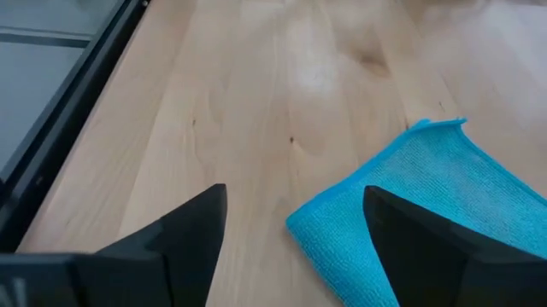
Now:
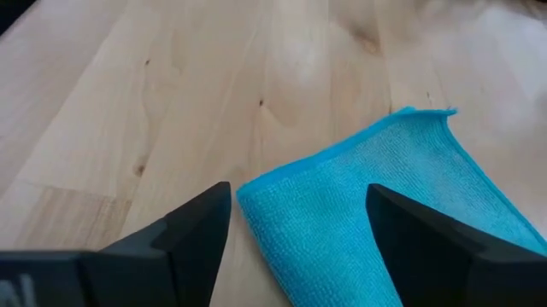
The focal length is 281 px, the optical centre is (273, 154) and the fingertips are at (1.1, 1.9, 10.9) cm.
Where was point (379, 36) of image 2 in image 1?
[384, 57]
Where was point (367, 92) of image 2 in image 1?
[382, 113]
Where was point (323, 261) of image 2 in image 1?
[367, 269]
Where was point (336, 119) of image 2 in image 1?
[358, 143]
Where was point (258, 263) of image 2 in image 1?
[313, 278]
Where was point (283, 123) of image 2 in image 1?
[313, 154]
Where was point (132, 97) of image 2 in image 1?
[188, 154]
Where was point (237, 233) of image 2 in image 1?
[292, 254]
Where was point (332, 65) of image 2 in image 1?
[346, 94]
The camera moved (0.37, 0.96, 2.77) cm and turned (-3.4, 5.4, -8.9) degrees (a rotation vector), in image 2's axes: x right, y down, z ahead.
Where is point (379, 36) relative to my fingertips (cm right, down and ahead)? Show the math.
In image 1: (384, 57)
Lens distortion: small
With the camera's turn undone = (384, 57) rotated by (3.4, -5.4, 8.9) degrees = (371, 58)
Disparity in y = 58 - 36 = 22 px
Pixels from centre = 58 - 154 = -96 px
Depth = (focal length * move down - pixels from centre * move ahead) / disparity = (281 * 0.96 - (-96) * 2.77) / 22 = (269.76 - (-265.92)) / 22 = 535.68 / 22 = 24.3 cm
Right of the camera: about 9.2 cm
Down from the camera: about -10.4 cm
From the fingertips = (right, down, depth) - fingertips = (9.2, -10.4, 24.3) - (1.1, 1.9, 10.9) = (8.1, -12.3, 13.4) cm
Between the fingers? no
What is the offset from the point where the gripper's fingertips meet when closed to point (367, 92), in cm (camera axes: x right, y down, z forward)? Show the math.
In image 1: (382, 113)
Lens distortion: small
With the camera's turn undone = (382, 113) rotated by (3.4, -5.4, 8.9) degrees = (360, 112)
Disparity in y = 112 - 92 = 20 px
Pixels from centre = 112 - 154 = -42 px
Depth = (focal length * move down - pixels from centre * move ahead) / disparity = (281 * 0.96 - (-42) * 2.77) / 20 = (269.76 - (-116.34)) / 20 = 386.1 / 20 = 19.3 cm
Right of the camera = (x - centre x) * depth / focal length = (367 - 273) * 19.3 / 281 = 6.5 cm
Down from the camera = (y - centre y) * depth / focal length = (92 - 154) * 19.3 / 281 = -4.3 cm
From the fingertips = (right, down, depth) - fingertips = (6.5, -4.3, 19.3) - (1.1, 1.9, 10.9) = (5.4, -6.2, 8.4) cm
Between the fingers? no
